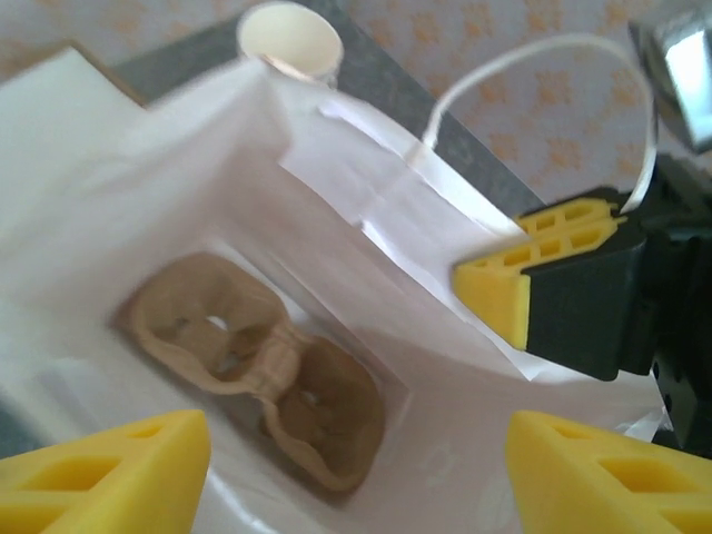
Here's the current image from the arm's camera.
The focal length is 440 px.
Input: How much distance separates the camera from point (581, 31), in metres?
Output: Estimated at 0.515 metres.
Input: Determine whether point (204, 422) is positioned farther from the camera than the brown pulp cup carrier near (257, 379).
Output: no
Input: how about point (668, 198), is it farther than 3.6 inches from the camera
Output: yes
